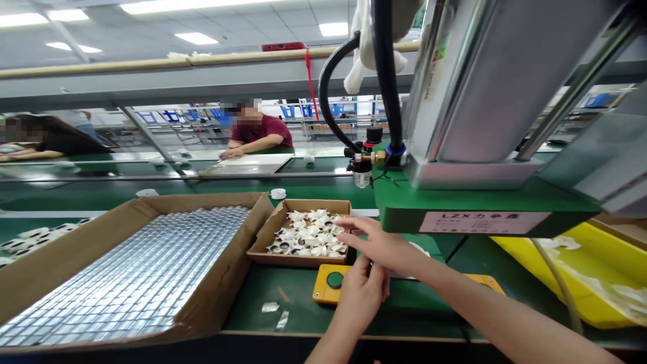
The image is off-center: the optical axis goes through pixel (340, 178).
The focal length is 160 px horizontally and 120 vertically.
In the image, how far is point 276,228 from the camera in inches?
17.23

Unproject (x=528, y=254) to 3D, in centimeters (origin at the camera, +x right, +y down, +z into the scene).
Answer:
(36.7, 19.8, 31.2)

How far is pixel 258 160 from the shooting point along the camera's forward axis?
3.463 feet

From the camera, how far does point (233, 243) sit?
302 millimetres

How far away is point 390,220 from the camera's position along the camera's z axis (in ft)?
0.376

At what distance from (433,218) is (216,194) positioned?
576mm

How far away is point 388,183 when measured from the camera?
0.129 metres

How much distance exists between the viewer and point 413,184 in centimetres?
12.1

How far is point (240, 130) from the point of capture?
4.633 ft

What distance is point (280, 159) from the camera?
104.0cm

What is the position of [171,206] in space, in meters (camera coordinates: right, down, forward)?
(-0.537, 0.114, 0.502)

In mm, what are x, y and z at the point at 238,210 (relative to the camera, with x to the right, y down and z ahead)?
(-307, 125, 473)

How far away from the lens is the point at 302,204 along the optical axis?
50.7 centimetres
